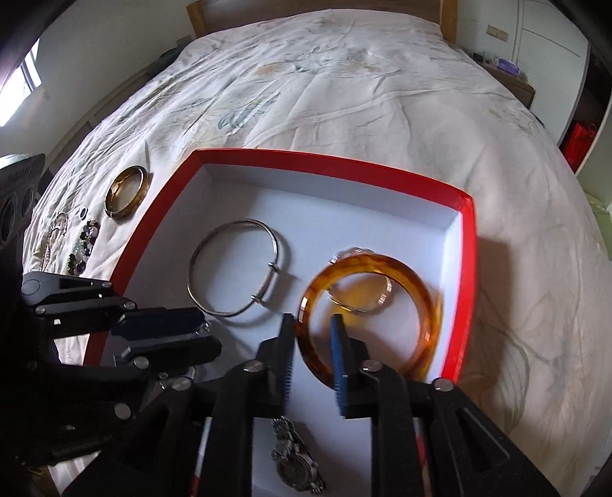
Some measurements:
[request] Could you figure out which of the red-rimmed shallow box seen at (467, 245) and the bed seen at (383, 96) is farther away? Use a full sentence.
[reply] Of the two, the red-rimmed shallow box seen at (467, 245) and the bed seen at (383, 96), the farther is the bed.
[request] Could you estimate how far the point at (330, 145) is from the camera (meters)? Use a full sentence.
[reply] The distance from the camera to the point at (330, 145) is 0.183 m.
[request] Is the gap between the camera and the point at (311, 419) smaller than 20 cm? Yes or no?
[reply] Yes.
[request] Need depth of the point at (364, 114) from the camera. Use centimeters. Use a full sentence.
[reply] Looking through the camera, the point at (364, 114) is about 20.1 cm away.
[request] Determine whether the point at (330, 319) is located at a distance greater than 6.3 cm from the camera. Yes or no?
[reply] Yes.
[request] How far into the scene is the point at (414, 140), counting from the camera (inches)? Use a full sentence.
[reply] The point at (414, 140) is at a depth of 6.8 in.
